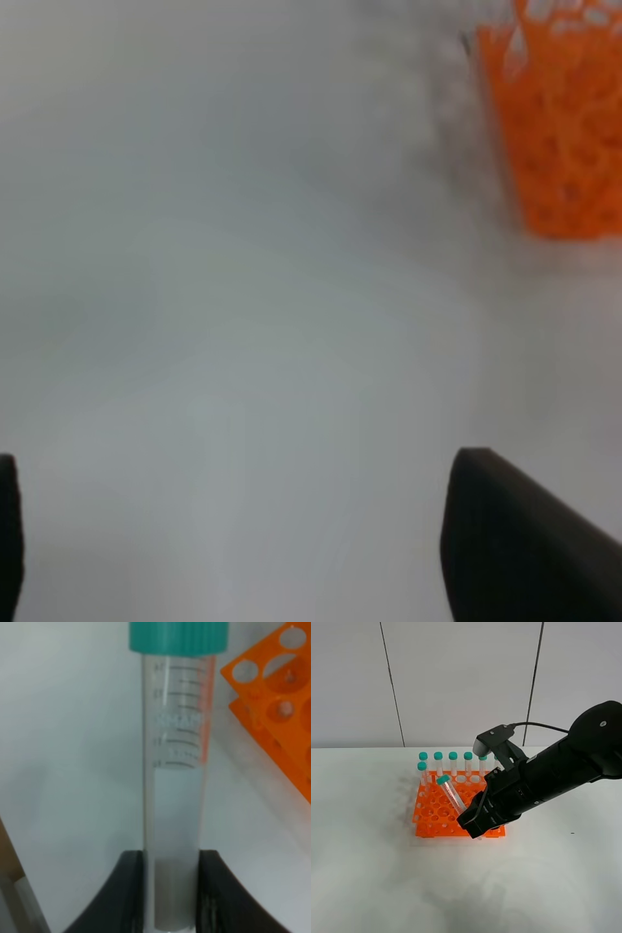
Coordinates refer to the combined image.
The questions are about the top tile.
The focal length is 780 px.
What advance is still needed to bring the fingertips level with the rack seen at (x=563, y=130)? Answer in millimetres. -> 305 mm
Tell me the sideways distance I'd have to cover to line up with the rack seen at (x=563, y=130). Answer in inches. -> Right by 6.9 in
